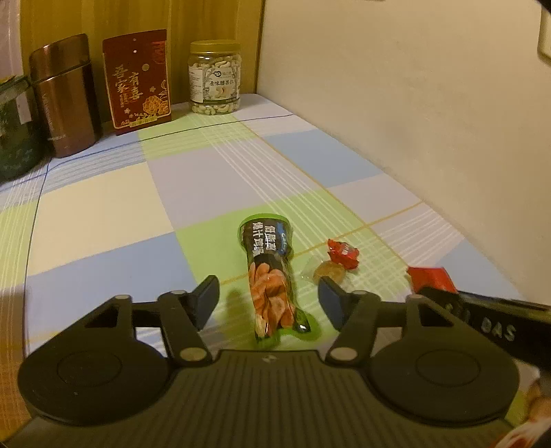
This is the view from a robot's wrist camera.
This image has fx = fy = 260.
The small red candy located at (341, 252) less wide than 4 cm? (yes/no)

Yes

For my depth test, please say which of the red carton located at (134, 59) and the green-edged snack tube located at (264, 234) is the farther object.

red carton

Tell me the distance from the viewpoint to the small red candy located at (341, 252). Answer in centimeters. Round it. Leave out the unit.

20

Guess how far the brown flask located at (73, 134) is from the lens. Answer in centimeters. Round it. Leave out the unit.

31

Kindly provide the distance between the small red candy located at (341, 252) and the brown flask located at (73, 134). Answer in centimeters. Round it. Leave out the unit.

42

